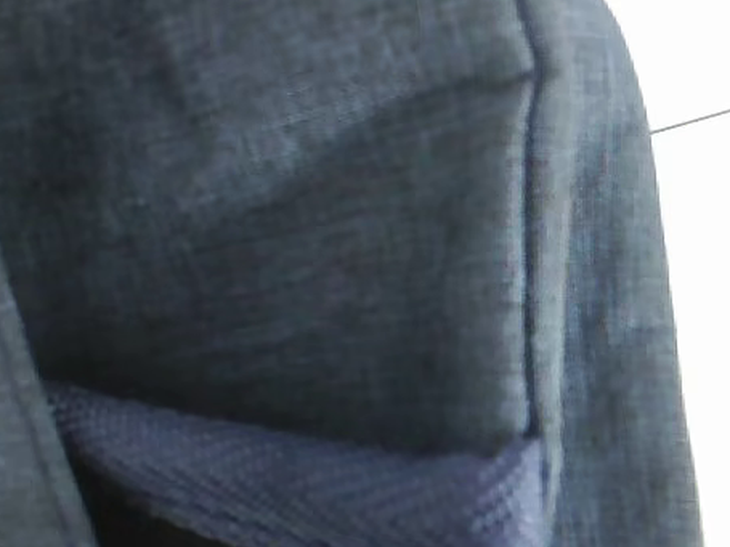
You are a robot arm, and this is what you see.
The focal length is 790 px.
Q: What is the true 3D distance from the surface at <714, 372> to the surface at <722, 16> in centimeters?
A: 27.3 cm
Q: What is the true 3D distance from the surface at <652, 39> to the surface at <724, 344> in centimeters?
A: 24.6 cm
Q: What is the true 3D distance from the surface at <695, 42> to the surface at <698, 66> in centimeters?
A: 1.8 cm
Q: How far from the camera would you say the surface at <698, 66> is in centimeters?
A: 62.8 cm
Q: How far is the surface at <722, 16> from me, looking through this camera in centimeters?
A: 61.2 cm
